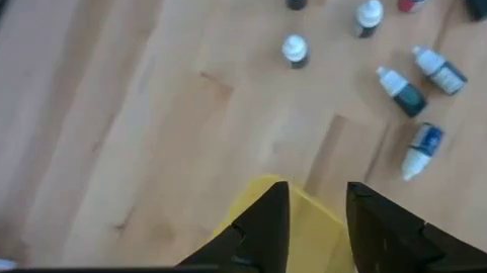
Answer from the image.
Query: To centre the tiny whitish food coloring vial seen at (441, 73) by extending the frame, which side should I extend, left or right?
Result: Right.
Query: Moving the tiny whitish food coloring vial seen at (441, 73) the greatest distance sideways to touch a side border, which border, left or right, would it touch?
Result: Left.
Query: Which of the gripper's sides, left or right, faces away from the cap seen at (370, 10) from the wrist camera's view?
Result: Left.
